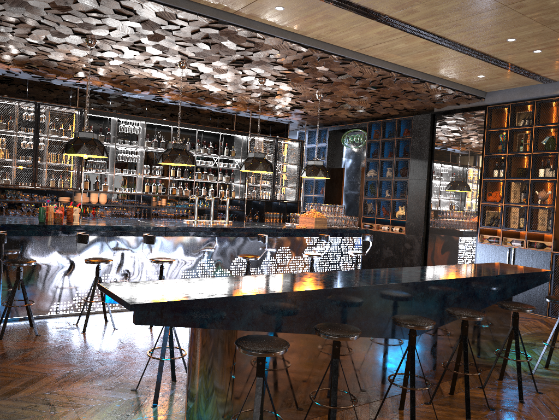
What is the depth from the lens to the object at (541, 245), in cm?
793.6
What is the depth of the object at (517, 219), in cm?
835.5
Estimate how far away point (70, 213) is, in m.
6.336
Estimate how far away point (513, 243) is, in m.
8.195
